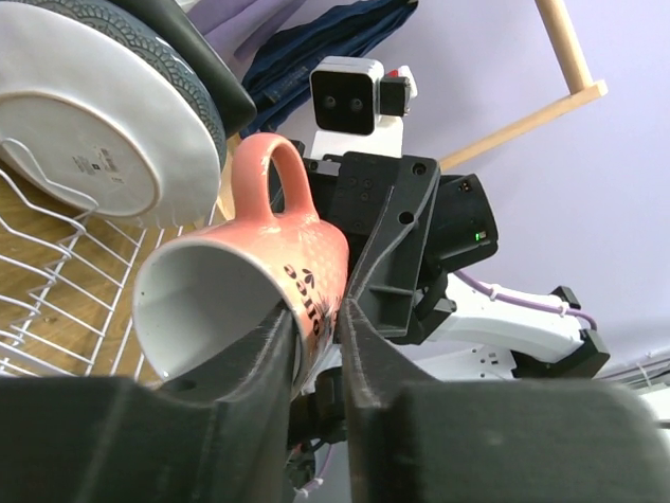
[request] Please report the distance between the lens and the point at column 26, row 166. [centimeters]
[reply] It's 34.1 cm away.
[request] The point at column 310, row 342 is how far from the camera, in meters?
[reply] About 0.132 m.
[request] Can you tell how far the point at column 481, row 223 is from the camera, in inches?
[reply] Looks like 12.0 in.
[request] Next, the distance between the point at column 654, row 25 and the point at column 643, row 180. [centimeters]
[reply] Around 23.5 cm.
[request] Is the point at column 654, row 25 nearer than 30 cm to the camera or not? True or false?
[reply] false
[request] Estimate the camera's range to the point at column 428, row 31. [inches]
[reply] Close to 27.5 in.
